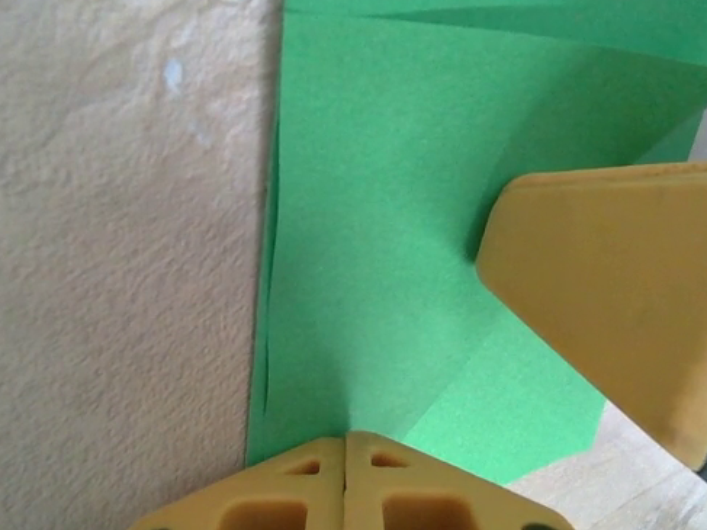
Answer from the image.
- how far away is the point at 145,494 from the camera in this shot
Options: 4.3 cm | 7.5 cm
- 7.5 cm
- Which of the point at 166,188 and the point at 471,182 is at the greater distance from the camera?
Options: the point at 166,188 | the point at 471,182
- the point at 471,182
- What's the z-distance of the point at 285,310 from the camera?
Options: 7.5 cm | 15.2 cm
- 7.5 cm
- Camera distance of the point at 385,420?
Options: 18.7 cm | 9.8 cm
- 9.8 cm
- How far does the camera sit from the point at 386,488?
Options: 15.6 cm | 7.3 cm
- 7.3 cm
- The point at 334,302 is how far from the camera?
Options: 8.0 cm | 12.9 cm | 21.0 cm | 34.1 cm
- 8.0 cm
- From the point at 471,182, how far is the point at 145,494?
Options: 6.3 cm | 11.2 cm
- 6.3 cm
